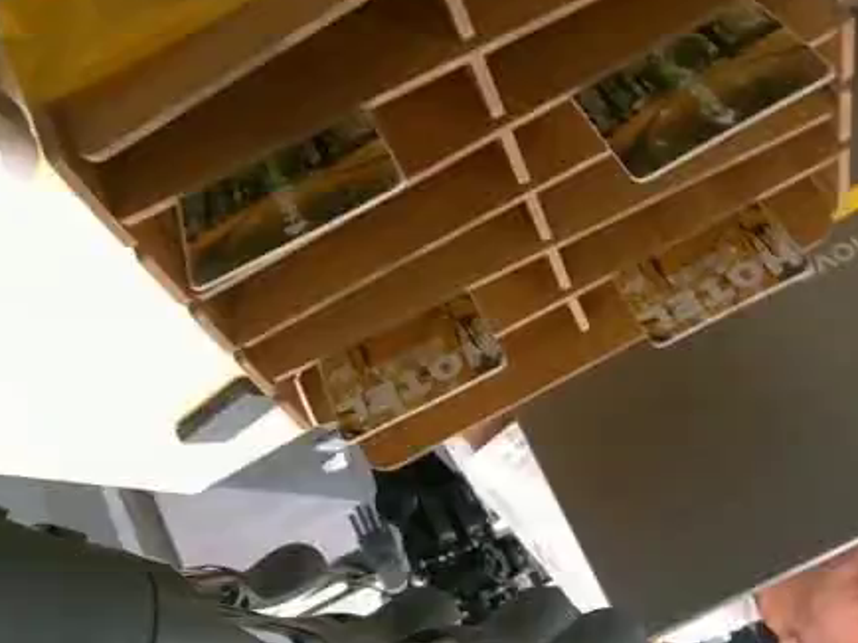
At full length, the card @ (722, 74) measures close to 0.053 m.
The depth of the card @ (722, 74) is 0.217 m.
